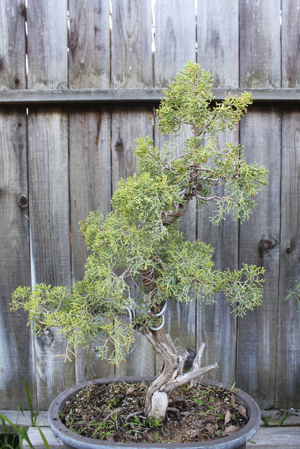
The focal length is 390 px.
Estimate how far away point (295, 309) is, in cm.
118.1
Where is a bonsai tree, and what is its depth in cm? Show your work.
Pixel: (158, 241)
Edges: (104, 357), (225, 95)
Size in pixels = √((225 − 104)² + (357 − 95)²) = 289 px
Real size ≈ 58.0 cm
Depth = focal length × real size / size in pixels = 390 × 58.0 / 289 = 78.3 cm
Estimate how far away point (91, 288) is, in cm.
81.9
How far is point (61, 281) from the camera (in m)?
1.168
